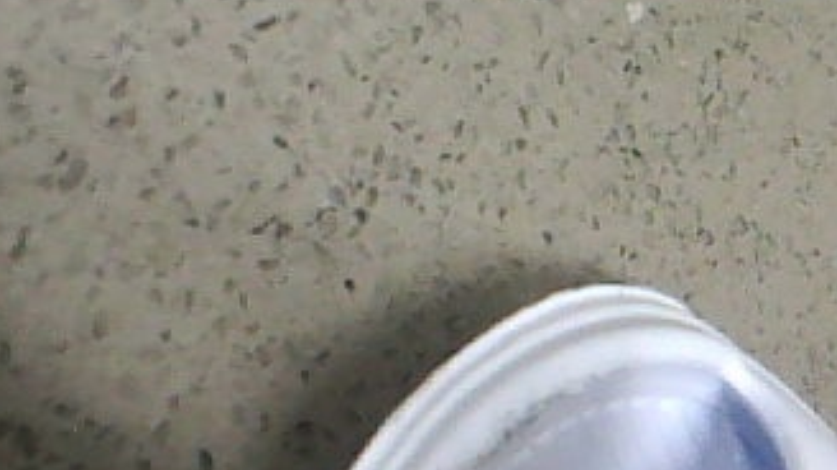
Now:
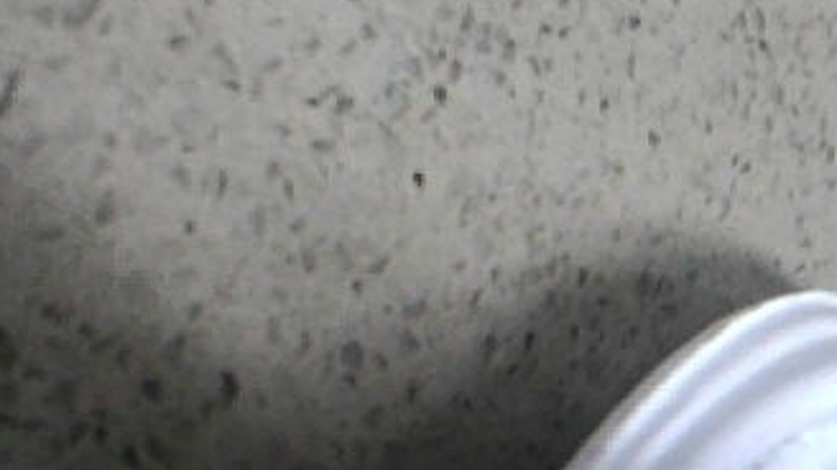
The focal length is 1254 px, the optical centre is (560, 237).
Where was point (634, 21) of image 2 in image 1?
[520, 143]
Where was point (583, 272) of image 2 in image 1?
hidden
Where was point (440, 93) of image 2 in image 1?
[361, 214]
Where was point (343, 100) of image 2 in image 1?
[282, 227]
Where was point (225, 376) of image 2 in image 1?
[202, 452]
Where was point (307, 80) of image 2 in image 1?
[250, 213]
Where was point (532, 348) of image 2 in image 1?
hidden
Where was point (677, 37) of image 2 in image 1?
[559, 152]
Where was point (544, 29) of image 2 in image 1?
[444, 156]
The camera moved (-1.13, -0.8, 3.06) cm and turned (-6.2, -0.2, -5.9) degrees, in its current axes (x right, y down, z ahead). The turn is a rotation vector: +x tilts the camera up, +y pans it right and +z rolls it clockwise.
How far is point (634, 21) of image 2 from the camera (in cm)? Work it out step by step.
Same point in image 1: (520, 143)
Lens distortion: small
Without the rotation = (520, 143) rotated by (6.2, 0.2, 5.9) degrees = (541, 2)
Disparity in x = 541 - 634 = -93 px
Pixels from centre = 541 - 560 = -19 px
Depth = (focal length * move right - pixels from centre * move ahead) / disparity = (1254 * (-1.13) - (-19) * 3.06) / (-93) = (-1417.02 - (-58.14)) / (-93) = -1358.88 / (-93) = 14.6 cm
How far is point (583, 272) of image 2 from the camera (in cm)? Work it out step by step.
Same point in image 1: hidden, so can't triangulate
Depth ~ 14.4 cm
